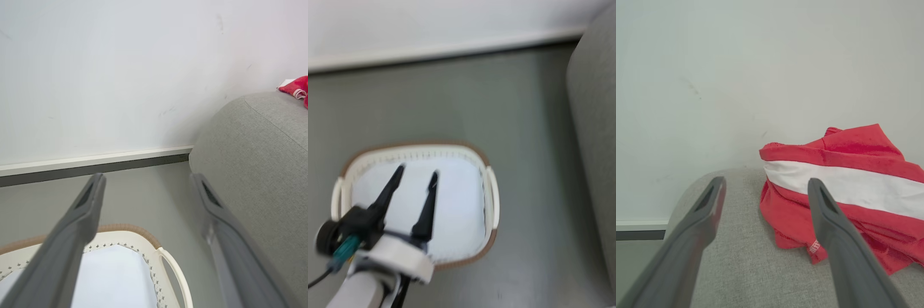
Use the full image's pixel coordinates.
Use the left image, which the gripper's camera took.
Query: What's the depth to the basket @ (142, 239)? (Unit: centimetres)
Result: 37 centimetres.
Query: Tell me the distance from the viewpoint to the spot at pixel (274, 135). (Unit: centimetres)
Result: 41 centimetres.
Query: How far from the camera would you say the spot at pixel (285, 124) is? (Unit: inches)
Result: 16 inches.
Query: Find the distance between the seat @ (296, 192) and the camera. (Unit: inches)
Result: 14 inches.
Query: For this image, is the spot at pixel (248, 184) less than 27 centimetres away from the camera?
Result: No.
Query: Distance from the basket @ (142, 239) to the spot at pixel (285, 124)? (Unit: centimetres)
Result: 35 centimetres.
